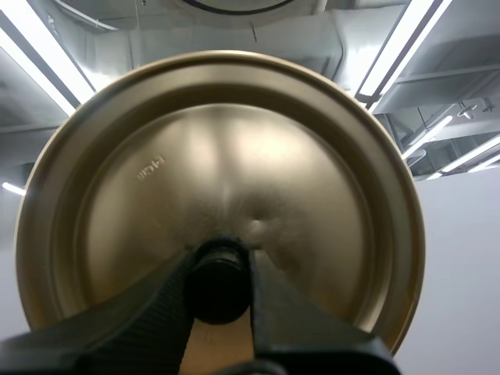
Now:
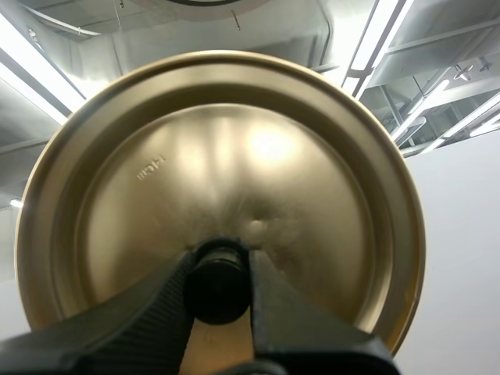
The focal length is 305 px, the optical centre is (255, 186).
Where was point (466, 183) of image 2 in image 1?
[471, 213]
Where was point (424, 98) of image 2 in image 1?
[427, 130]
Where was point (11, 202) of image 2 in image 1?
[3, 184]
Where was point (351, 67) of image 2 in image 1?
[360, 92]
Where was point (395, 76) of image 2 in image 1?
[401, 106]
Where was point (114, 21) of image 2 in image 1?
[133, 19]
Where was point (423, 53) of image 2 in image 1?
[430, 87]
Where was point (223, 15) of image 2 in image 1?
[242, 25]
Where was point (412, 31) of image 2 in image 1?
[421, 64]
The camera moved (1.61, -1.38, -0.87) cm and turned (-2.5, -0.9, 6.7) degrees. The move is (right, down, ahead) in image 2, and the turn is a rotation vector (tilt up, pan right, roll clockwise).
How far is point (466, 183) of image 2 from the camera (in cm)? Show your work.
Same point in image 1: (471, 213)
Lens distortion: small
With the camera's turn undone = (471, 213) rotated by (2.5, 0.9, -6.7) degrees = (479, 174)
Parallax in x = 479 − 466 = 13 px
Pixels from centre = 479 − 255 = 224 px
Depth = (focal length × move right − pixels from centre × move ahead) / parallax = (305 × 1.61 − 224 × (-0.87)) / 13 = (491.05 − (-194.88)) / 13 = 685.93 / 13 = 52.8 cm
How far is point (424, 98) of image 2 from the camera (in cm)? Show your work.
Same point in image 1: (427, 130)
Lens distortion: small
With the camera's turn undone = (427, 130) rotated by (2.5, 0.9, -6.7) degrees = (427, 95)
Parallax in x = 427 − 424 = 3 px, too small to triangulate
Depth by eye ≈ 313.5 cm
